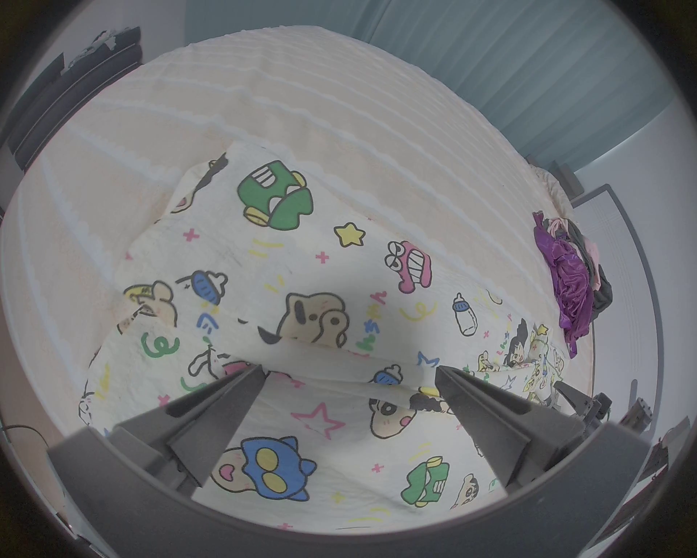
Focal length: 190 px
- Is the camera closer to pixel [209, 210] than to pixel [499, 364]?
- yes
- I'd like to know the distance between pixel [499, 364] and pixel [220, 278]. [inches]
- 9.9 inches
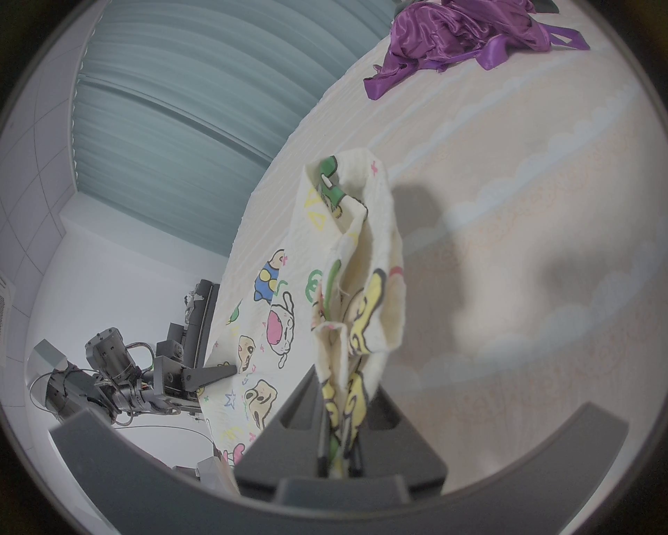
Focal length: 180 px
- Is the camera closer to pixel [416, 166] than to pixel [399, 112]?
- yes
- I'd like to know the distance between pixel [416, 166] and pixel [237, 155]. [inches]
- 65.4 inches
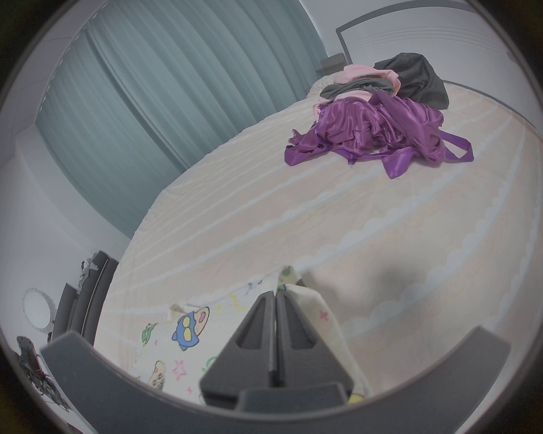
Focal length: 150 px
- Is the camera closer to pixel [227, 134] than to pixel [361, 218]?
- no
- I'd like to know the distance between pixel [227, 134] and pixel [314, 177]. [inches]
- 50.4 inches
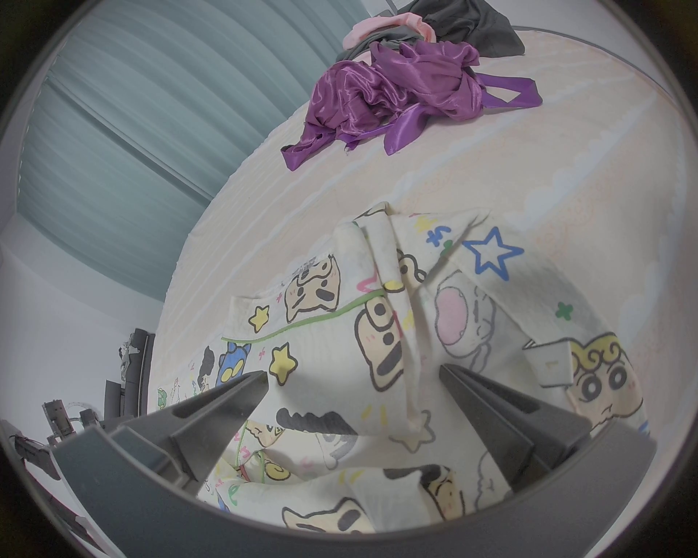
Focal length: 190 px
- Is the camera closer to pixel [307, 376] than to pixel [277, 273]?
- yes
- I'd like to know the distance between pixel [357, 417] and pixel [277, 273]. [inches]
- 5.5 inches
